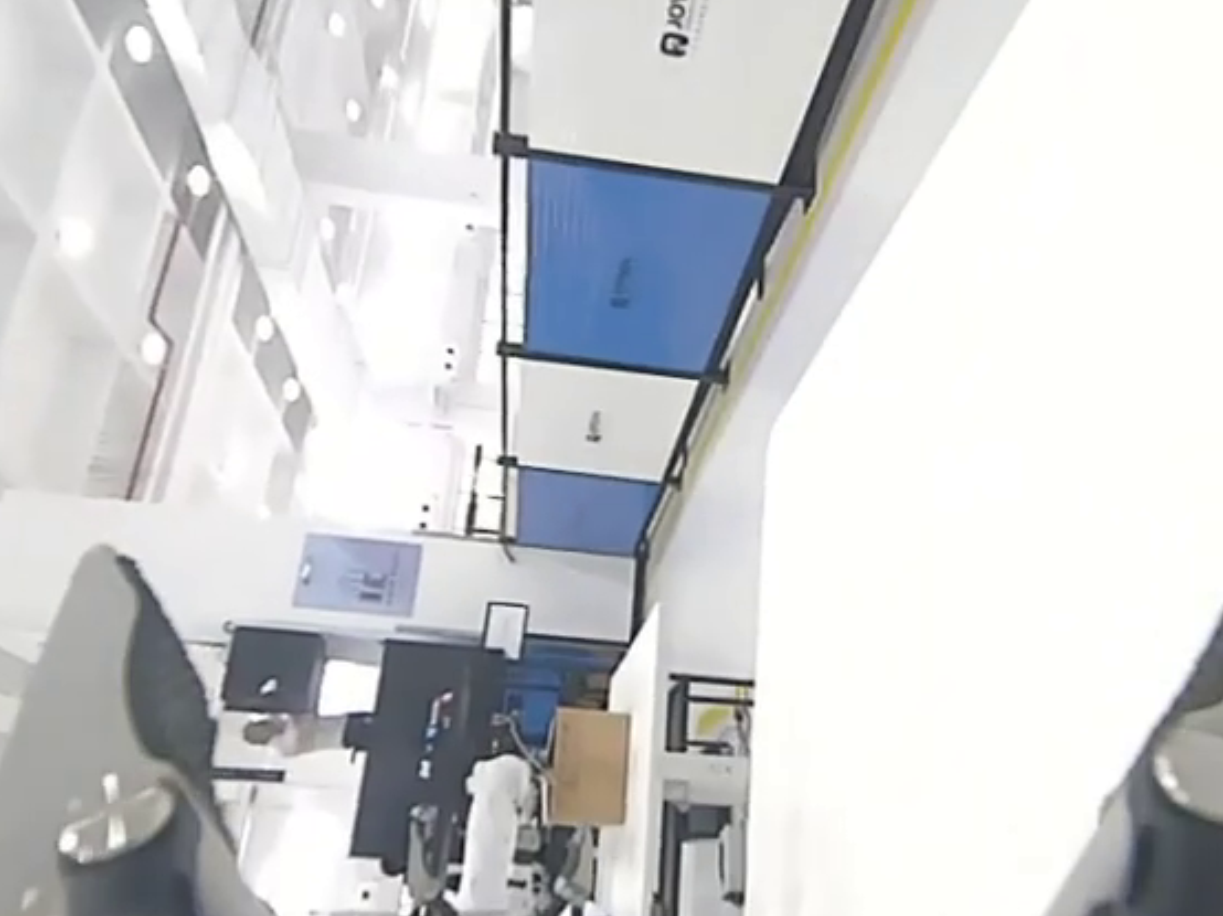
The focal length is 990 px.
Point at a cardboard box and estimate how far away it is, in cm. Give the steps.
Pixel: (590, 738)
Endpoints: (585, 824), (593, 711)
Span in the image = √((593 - 585)² + (824 - 711)²) = 113 px
True span ≈ 22.6 cm
Distance from the camera = focal length × true span / span in the image = 990 × 22.6 / 113 = 198.0 cm
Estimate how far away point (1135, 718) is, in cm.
34.4
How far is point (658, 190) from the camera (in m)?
3.311
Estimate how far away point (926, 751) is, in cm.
51.8
